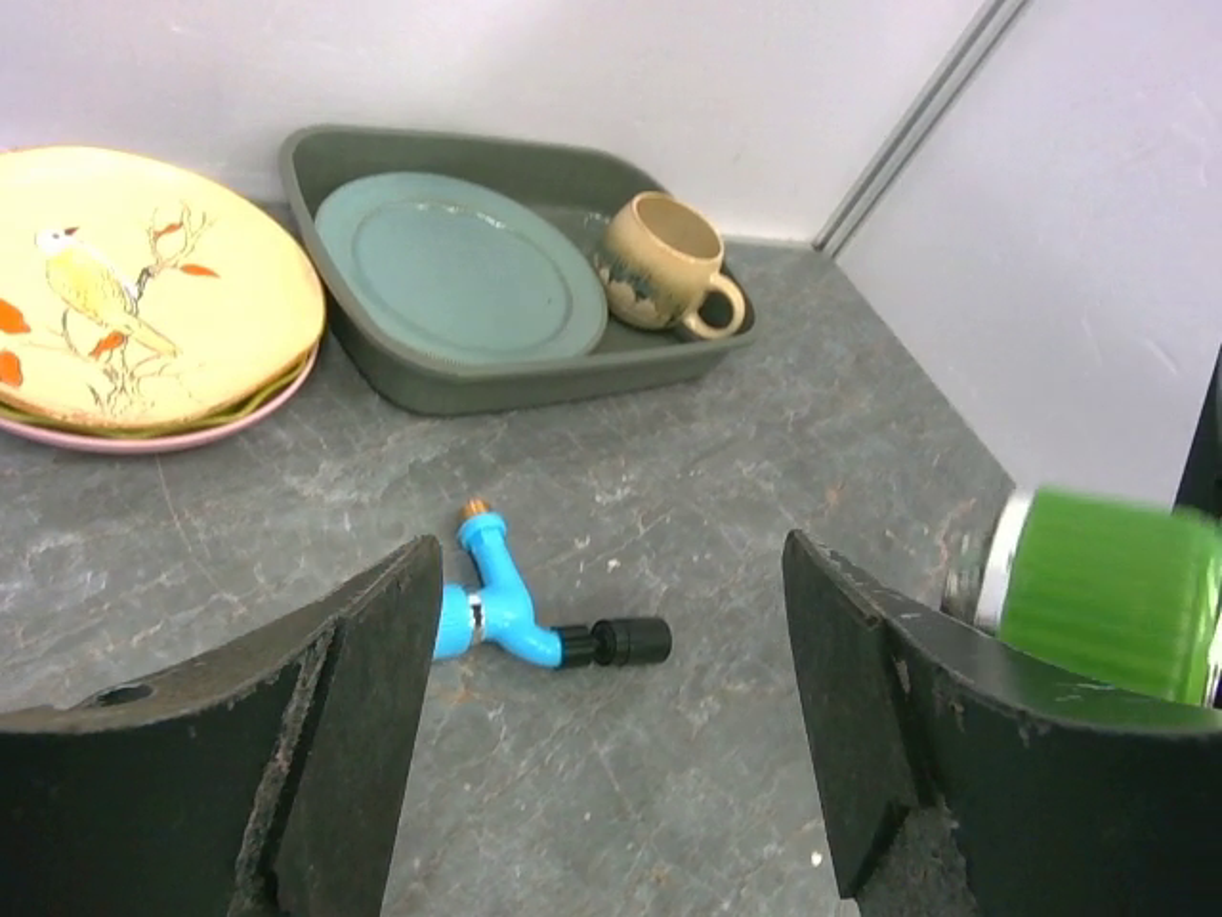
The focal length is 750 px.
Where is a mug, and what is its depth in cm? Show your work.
Location: (659, 258)
Endpoints: (608, 296), (723, 248)
Span in pixels = √((723 − 608)² + (296 − 248)²) = 125 px
Real span ≈ 10.3 cm
Distance = focal length × real span ÷ span in pixels = 750 × 10.3 ÷ 125 = 61.8 cm
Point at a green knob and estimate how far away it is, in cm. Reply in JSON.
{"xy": [1108, 593], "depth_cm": 9.7}
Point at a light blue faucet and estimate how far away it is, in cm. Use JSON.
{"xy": [506, 612], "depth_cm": 39.2}
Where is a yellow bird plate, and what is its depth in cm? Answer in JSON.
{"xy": [115, 287], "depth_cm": 41.3}
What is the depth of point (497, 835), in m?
0.350
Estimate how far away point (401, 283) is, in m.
0.526
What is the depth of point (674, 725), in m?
0.426
